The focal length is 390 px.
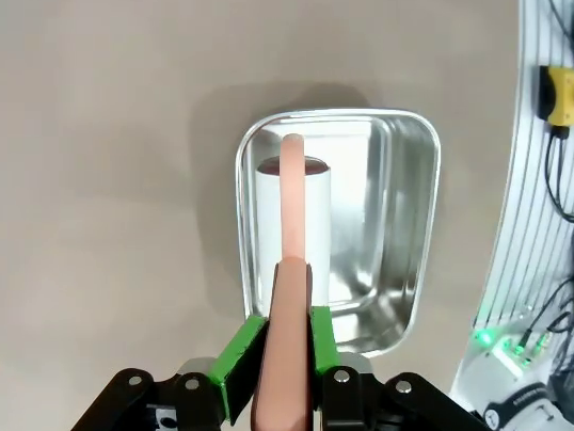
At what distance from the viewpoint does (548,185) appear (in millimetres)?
506

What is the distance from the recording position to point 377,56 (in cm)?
25.3

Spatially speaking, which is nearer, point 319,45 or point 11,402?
point 319,45

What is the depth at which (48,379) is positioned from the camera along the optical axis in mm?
302

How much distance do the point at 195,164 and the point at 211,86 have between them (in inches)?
2.13

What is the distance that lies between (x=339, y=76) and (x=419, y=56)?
6.5 centimetres

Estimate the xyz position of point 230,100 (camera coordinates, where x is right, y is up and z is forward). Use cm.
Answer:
(-3.7, 7.6, 24.7)

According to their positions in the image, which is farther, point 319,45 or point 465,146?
point 465,146

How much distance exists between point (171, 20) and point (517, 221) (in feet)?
1.772

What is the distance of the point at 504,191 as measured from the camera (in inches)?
12.56

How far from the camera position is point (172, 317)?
0.986 feet

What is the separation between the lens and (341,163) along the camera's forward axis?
0.911ft

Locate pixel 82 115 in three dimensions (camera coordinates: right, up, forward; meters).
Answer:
(-0.137, 0.068, 0.230)

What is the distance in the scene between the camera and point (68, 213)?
0.827 ft

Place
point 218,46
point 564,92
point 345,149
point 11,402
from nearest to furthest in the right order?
point 218,46
point 345,149
point 11,402
point 564,92

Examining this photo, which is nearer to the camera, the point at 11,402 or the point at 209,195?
the point at 209,195

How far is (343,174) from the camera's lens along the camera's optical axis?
0.281 meters

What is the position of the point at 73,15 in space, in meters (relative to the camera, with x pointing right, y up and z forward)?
(-0.139, 0.133, 0.203)

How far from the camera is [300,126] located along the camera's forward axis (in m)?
0.259

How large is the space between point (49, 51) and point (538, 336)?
0.788m

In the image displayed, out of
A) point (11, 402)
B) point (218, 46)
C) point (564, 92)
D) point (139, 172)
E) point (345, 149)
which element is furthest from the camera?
point (564, 92)

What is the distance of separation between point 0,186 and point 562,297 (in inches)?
34.36

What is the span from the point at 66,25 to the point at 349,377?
25.7cm
